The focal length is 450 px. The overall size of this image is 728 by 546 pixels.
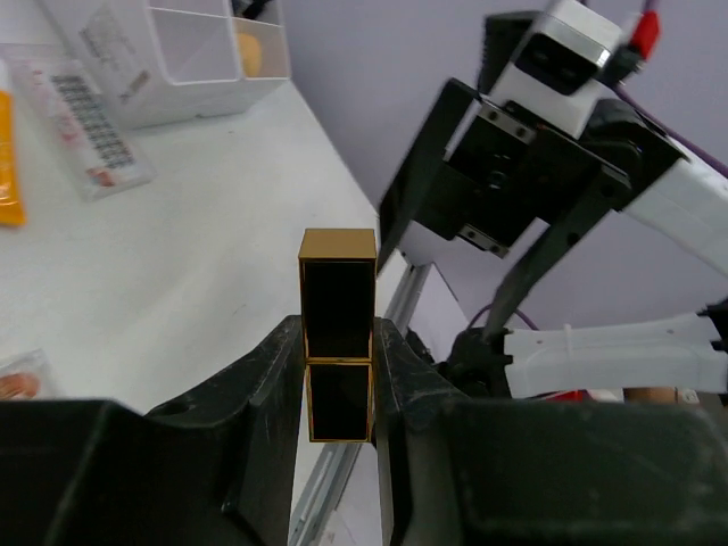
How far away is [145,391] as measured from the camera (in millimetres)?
314

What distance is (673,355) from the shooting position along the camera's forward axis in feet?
1.364

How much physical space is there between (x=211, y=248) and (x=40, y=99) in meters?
0.167

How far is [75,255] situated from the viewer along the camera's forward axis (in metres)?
0.308

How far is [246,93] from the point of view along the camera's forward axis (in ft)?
1.510

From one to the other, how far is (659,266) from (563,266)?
133 mm

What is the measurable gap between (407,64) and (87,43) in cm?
42.6

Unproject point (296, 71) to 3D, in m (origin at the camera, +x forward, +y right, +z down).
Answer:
(0.688, -0.091, -0.319)

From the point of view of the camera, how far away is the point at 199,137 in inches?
17.65

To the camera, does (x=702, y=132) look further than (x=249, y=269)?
Yes

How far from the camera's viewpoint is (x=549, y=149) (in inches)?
10.60

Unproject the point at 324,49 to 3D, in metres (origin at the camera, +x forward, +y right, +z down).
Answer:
(0.660, -0.046, -0.339)

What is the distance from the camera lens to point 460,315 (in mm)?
829

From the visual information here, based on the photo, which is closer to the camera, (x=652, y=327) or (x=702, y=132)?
(x=652, y=327)

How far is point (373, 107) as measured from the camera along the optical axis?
0.686 metres

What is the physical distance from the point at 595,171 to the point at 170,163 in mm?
346

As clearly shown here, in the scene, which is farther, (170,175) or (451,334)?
(451,334)
